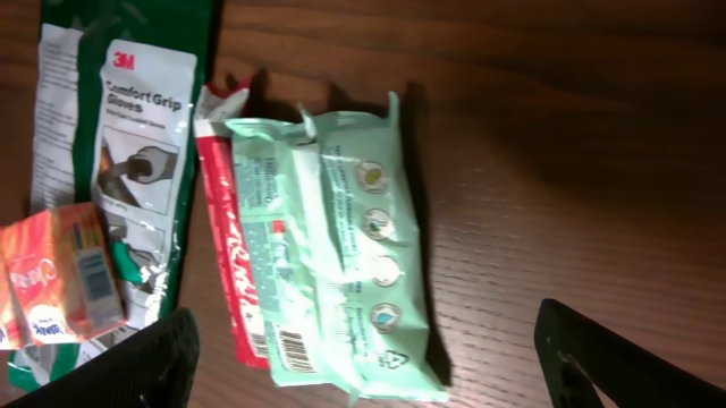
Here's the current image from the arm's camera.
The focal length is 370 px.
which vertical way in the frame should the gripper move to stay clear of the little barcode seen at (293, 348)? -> Up
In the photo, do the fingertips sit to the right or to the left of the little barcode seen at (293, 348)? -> Right
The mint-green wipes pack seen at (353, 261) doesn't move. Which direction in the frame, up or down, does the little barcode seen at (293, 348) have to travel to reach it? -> Up
